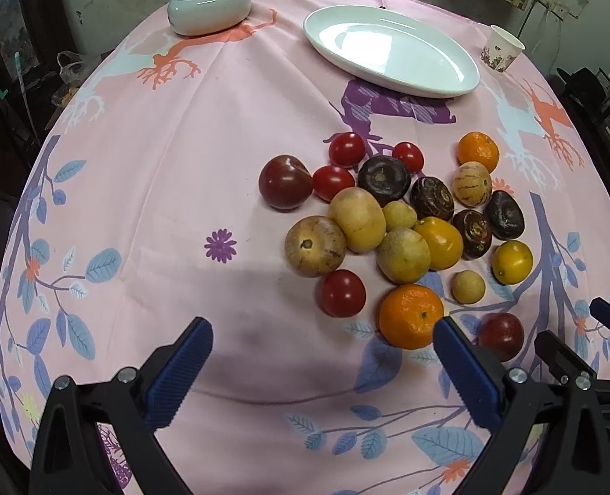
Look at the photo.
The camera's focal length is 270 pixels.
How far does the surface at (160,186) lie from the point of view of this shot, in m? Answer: ~0.209 m.
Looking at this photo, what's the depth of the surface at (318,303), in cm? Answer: ~18.7 cm.
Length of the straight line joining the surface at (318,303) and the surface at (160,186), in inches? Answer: ~6.5 in.
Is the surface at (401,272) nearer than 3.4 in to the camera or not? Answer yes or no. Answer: No.
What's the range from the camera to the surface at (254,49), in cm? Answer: ~27.7 cm.
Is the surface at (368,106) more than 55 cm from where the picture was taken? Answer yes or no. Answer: No.
